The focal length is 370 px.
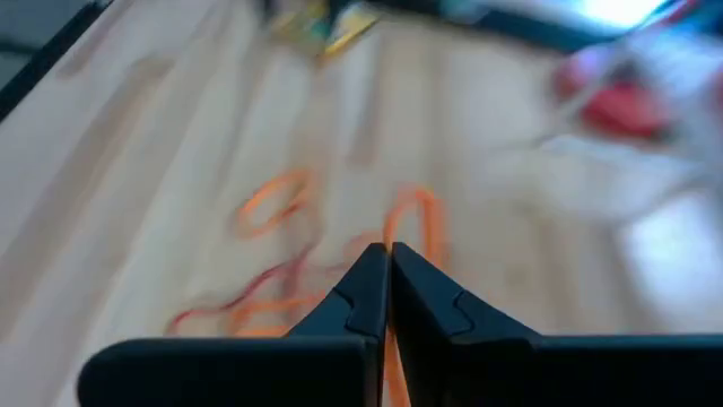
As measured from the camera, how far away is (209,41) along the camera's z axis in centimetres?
40.1

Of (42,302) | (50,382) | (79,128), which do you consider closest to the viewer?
(50,382)

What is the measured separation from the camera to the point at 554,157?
0.407 m

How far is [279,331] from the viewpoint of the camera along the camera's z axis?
0.255 metres

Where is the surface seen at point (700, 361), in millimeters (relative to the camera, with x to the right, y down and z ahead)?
(32, 15, 35)

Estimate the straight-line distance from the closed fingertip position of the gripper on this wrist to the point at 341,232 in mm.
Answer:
198

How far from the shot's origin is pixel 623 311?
0.318 meters

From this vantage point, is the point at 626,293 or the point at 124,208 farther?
the point at 626,293

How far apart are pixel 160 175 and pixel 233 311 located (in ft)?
0.430

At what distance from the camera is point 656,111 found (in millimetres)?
449

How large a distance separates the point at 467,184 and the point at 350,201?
0.120 metres

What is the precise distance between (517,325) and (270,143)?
12.15 inches

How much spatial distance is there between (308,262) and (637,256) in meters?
0.318

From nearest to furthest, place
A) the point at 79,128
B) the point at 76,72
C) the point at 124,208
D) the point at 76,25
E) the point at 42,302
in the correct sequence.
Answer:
the point at 42,302, the point at 124,208, the point at 79,128, the point at 76,72, the point at 76,25

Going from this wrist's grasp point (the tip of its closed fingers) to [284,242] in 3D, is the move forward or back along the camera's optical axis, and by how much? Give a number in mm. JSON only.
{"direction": "forward", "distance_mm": 182}

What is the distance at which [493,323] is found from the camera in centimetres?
6.2

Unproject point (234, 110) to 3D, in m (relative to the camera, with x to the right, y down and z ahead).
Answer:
(-0.121, -0.088, 0.354)

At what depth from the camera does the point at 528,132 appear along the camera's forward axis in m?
0.421

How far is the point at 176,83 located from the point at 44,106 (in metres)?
0.108

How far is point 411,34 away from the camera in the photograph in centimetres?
48.3

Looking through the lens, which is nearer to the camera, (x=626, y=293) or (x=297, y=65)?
(x=626, y=293)

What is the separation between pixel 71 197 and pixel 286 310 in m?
0.185

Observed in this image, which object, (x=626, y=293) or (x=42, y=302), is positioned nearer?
(x=42, y=302)

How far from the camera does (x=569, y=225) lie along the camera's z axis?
1.176ft

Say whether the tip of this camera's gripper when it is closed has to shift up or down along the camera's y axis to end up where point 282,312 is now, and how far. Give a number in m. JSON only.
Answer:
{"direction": "down", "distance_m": 0.060}

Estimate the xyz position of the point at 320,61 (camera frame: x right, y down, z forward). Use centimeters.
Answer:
(-4.5, -15.9, 41.8)

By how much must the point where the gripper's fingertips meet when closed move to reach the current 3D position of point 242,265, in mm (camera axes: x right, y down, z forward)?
(-98, 29, 166)
